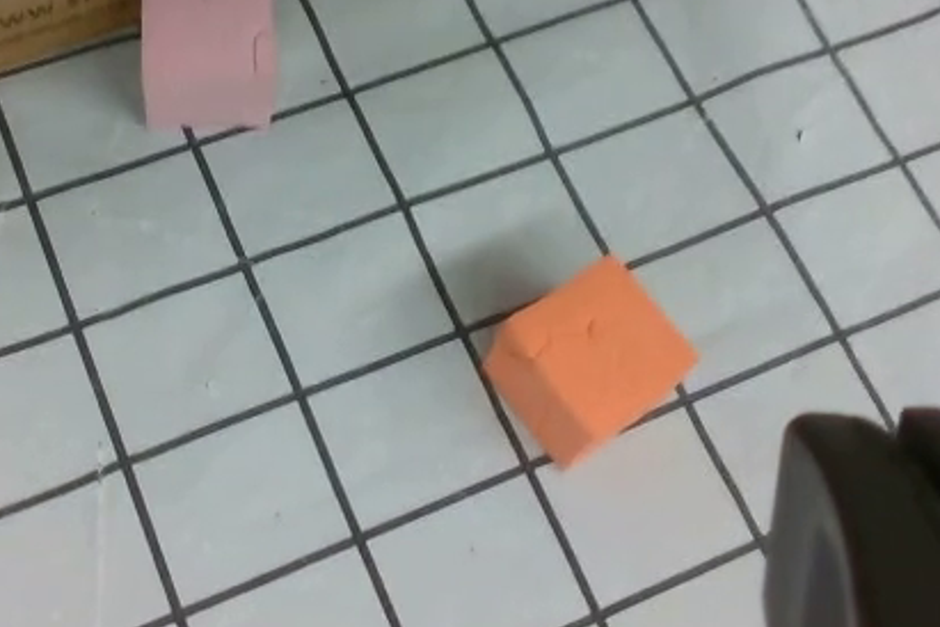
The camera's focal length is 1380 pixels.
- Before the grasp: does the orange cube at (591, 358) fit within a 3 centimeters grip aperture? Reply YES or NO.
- NO
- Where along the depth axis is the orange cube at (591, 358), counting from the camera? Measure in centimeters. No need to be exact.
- 33 centimeters
